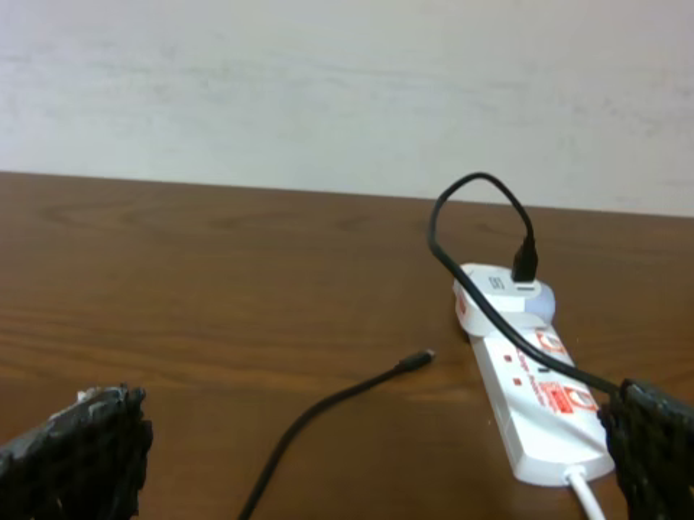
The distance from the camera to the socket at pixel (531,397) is 0.292 m.
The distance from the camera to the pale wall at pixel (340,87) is 0.551 m.
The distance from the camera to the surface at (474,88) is 0.547 m.
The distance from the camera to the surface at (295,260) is 0.471 m.
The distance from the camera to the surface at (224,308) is 0.400 m.
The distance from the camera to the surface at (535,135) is 0.573 m.
